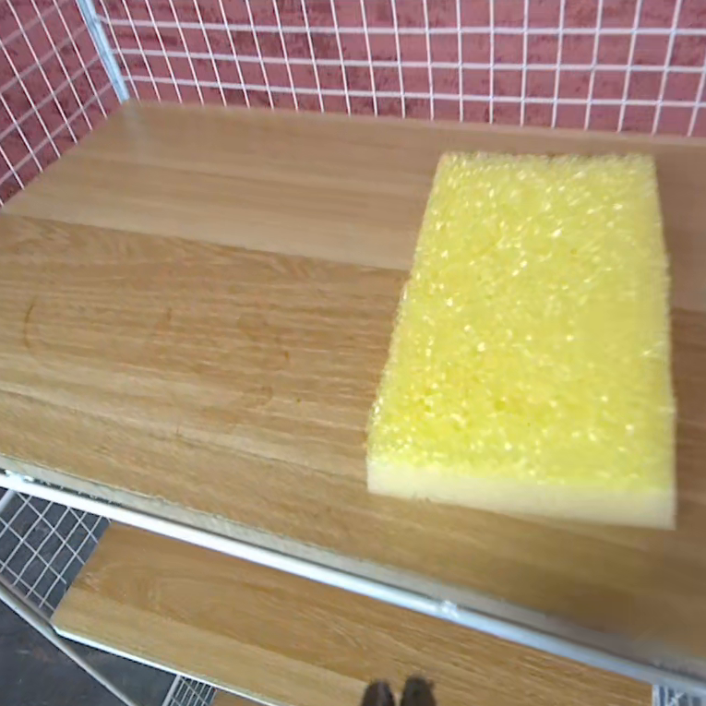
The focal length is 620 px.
The real-world width of the yellow sponge at (523,407) is close to 0.06 m.
The yellow sponge at (523,407) has a depth from the camera of 0.14 m.
